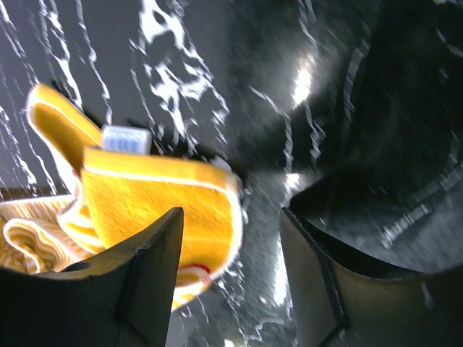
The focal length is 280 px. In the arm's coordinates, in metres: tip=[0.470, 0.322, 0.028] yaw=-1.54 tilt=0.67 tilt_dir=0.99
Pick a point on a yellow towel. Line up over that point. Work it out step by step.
Yellow towel: at (166, 202)
Spot straight below the gripper: (247, 198)
Error right in the picture ≈ -0.047 m
Error up in the picture ≈ -0.010 m
Picture right, in the arm's axes = (cos(yaw), sin(yaw)) = (cos(-1.54), sin(-1.54)) = (0.031, -1.000)
Picture up, in the arm's axes = (-sin(yaw), cos(yaw)) = (1.000, 0.031)
Move = error right × picture right + error up × picture up = -0.047 × (0.031, -1.000) + (-0.010) × (1.000, 0.031) = (-0.011, 0.047) m
Goal = tip + move = (0.470, 0.322) + (-0.011, 0.047) = (0.459, 0.369) m
Distance to move = √((-0.011)² + 0.047²) = 0.048 m
Lined up already (within 0.02 m)? 0.048 ≥ 0.02, so no
